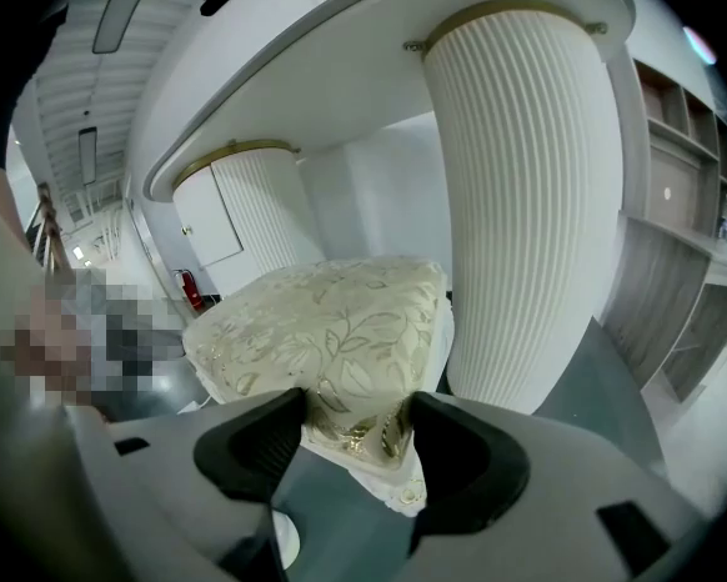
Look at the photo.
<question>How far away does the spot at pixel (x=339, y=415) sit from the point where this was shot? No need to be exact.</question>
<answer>Roughly 11 centimeters.</answer>
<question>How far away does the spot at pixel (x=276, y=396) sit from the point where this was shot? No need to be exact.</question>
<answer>Roughly 10 centimeters.</answer>
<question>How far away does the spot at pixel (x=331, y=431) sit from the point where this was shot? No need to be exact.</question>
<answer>Roughly 10 centimeters.</answer>
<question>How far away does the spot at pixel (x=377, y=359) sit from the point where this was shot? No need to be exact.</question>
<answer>Roughly 12 centimeters.</answer>
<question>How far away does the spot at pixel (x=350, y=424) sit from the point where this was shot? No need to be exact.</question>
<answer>Roughly 10 centimeters.</answer>
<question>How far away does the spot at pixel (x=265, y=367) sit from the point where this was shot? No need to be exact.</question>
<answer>Roughly 13 centimeters.</answer>
